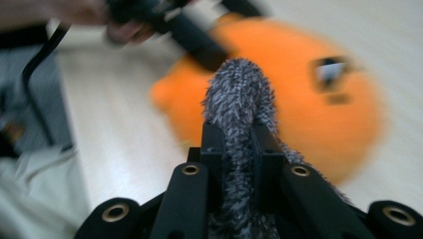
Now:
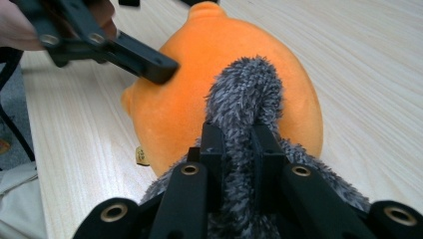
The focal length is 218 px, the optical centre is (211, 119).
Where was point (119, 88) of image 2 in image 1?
[156, 75]
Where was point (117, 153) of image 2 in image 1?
[158, 141]
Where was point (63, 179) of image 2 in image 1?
[104, 164]
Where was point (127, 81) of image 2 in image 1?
[164, 70]
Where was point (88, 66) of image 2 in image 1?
[124, 52]
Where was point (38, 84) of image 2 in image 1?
[75, 67]
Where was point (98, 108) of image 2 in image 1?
[136, 94]
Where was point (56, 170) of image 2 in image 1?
[96, 154]
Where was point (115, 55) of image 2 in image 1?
moved
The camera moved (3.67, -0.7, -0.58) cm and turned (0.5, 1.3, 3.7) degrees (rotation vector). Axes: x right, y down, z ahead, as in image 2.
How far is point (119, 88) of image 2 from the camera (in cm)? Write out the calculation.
Match in image 1: (156, 75)
Lens distortion: small
Without the rotation = (156, 75) rotated by (-0.5, -1.3, -3.7) degrees = (148, 81)
Shift in x = 148 − 119 = 29 px
Pixels from centre = 148 − 211 = -63 px
Depth = (focal length × move right − pixels from centre × move ahead) ÷ shift = (218 × 3.67 − (-63) × (-0.58)) ÷ 29 = (800.06 − 36.54) ÷ 29 = 763.52 ÷ 29 = 26.3 cm
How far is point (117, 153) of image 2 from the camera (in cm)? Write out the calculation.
Match in image 1: (158, 141)
Lens distortion: small
Without the rotation = (158, 141) rotated by (-0.5, -1.3, -3.7) degrees = (154, 147)
Shift in x = 154 − 117 = 37 px
Pixels from centre = 154 − 211 = -57 px
Depth = (focal length × move right − pixels from centre × move ahead) ÷ shift = (218 × 3.67 − (-57) × (-0.58)) ÷ 37 = (800.06 − 33.06) ÷ 37 = 767 ÷ 37 = 20.7 cm
